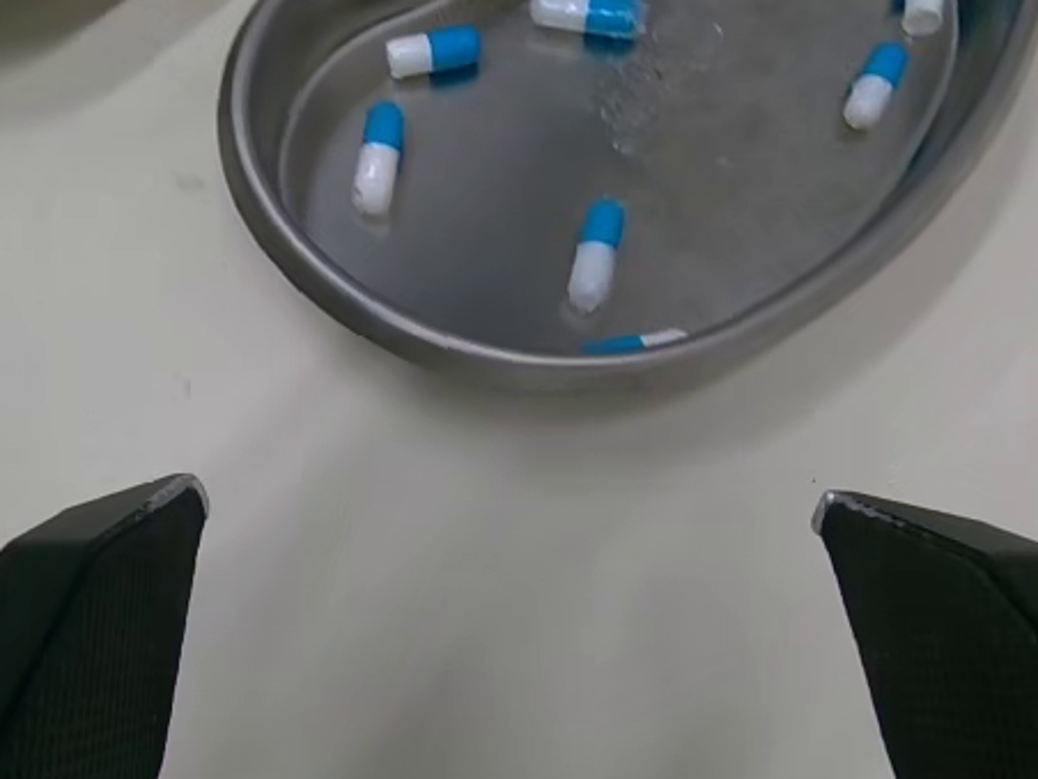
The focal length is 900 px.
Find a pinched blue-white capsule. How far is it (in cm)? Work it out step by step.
Pixel: (598, 14)
Opposite edges: (531, 4), (645, 20)
Apparent span = sqrt((645 - 531)^2 + (20 - 4)^2) = 115 px
Physical span ≈ 2.4 cm
Depth = focal length * physical span / apparent span = 900 * 2.4 / 115 = 18.8 cm
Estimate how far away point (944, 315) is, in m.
0.171
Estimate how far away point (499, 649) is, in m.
0.150
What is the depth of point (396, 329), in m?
0.146
